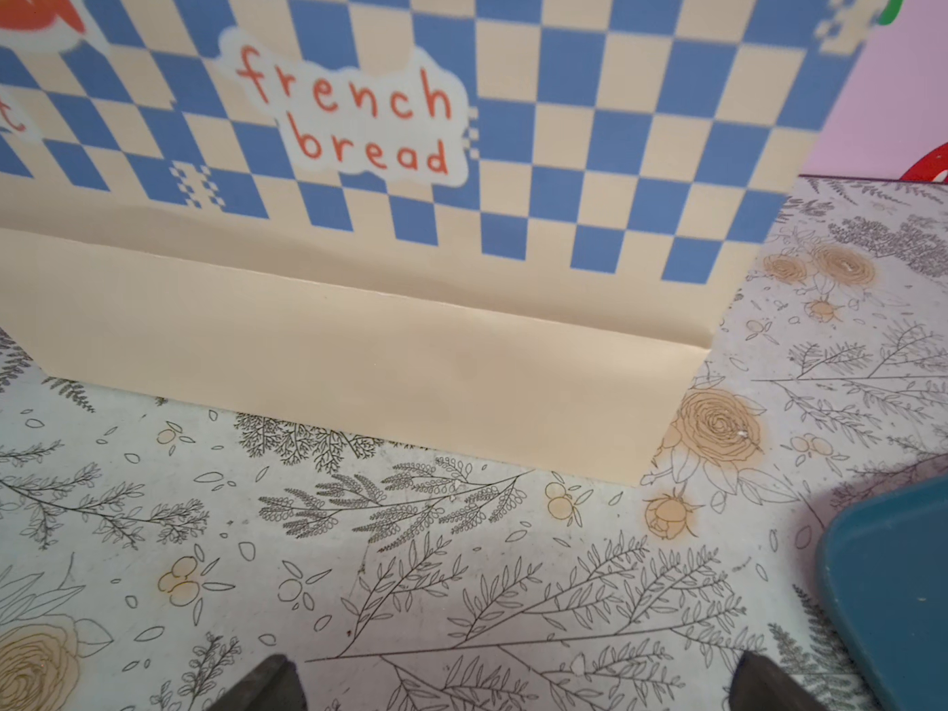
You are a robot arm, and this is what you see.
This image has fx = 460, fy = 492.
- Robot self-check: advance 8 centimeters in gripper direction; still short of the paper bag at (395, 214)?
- No.
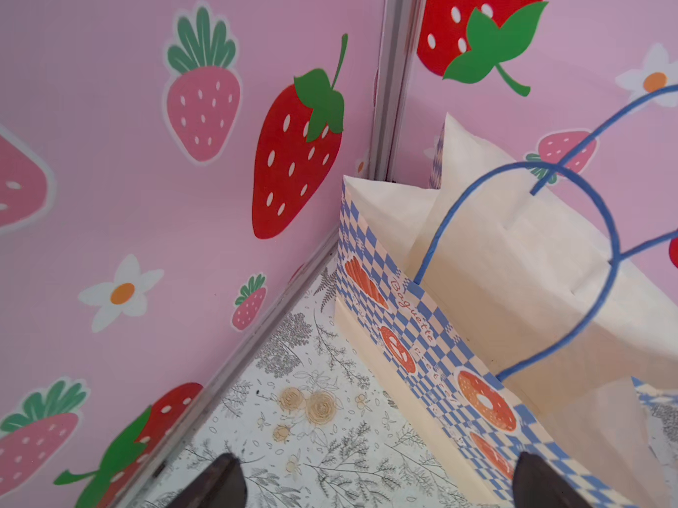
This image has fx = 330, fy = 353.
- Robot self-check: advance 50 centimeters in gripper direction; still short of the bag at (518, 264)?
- No.
